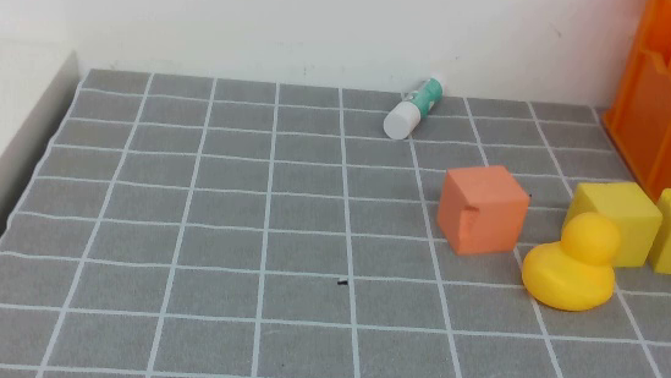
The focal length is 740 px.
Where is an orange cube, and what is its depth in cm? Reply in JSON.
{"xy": [487, 208], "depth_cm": 45.5}
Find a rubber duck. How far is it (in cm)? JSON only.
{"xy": [567, 267], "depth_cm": 42.4}
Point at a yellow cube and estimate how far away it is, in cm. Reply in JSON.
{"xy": [626, 218], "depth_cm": 43.9}
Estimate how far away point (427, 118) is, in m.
0.609
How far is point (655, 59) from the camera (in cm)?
53.4
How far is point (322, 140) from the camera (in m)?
0.570
